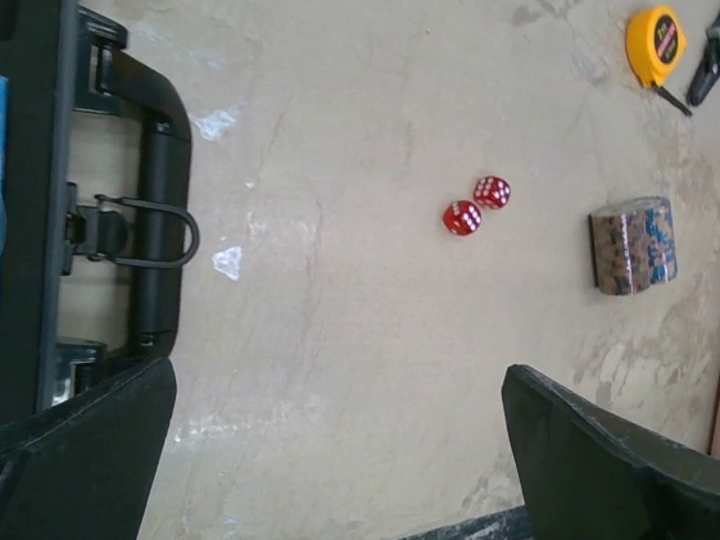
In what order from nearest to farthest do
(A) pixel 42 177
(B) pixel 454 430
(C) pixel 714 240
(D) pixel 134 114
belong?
(A) pixel 42 177
(D) pixel 134 114
(B) pixel 454 430
(C) pixel 714 240

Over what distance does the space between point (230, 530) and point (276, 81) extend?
0.24m

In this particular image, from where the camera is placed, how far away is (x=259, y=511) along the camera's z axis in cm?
31.1

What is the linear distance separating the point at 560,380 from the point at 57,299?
388 mm

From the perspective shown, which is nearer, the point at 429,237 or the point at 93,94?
the point at 93,94

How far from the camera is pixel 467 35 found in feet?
1.21

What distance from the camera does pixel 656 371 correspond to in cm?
54.7

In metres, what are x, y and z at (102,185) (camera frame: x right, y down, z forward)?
(-0.116, -0.038, 0.249)

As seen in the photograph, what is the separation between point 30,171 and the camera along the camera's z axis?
188 millimetres

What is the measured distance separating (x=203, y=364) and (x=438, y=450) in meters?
0.19

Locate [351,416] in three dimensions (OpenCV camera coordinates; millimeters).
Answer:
(-5, 90, 341)

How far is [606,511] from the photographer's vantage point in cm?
8.5

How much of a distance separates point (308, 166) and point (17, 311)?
16.7cm

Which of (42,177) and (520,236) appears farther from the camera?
(520,236)

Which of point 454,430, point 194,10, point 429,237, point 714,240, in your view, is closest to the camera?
point 194,10

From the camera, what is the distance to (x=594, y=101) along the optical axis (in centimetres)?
45.3

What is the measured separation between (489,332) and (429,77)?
0.18 m

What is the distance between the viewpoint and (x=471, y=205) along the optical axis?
0.36 m

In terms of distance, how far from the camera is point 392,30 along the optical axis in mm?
334

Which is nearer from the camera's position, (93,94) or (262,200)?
(93,94)

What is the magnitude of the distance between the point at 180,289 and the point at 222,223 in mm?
42

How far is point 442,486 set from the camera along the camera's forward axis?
391mm

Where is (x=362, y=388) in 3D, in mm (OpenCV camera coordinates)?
(2, 73, 344)
